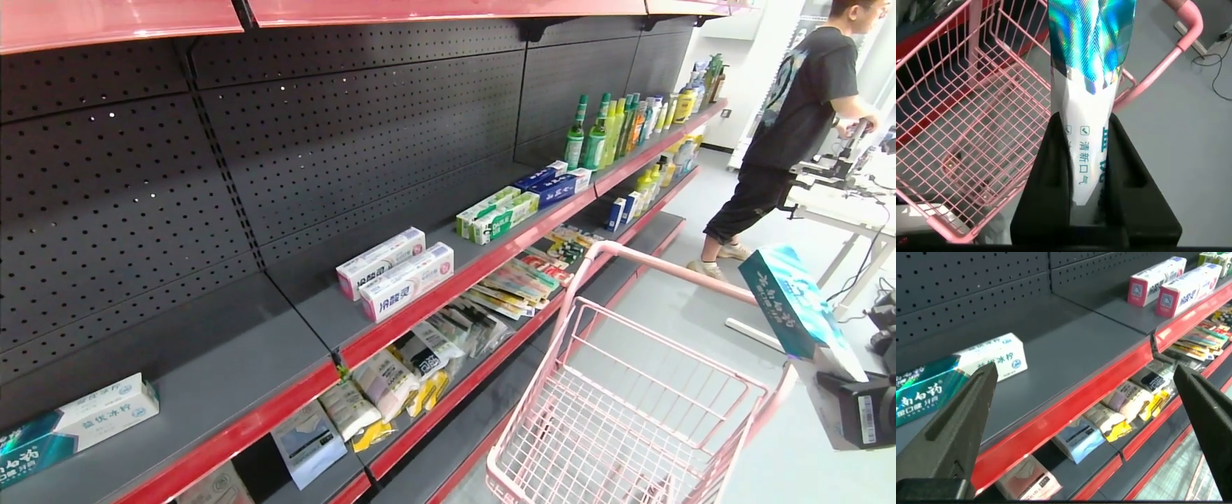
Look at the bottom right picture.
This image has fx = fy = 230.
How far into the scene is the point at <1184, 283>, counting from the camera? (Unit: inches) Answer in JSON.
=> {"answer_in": 17.8}
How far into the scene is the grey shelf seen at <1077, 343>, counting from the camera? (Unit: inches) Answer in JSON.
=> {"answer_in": 16.7}
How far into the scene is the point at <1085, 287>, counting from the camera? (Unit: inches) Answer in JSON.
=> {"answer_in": 25.1}
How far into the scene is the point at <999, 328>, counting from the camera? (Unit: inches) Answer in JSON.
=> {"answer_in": 19.3}
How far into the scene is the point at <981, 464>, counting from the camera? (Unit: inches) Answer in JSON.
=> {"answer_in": 10.8}
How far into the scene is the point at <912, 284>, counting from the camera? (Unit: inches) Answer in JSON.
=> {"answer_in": 17.0}
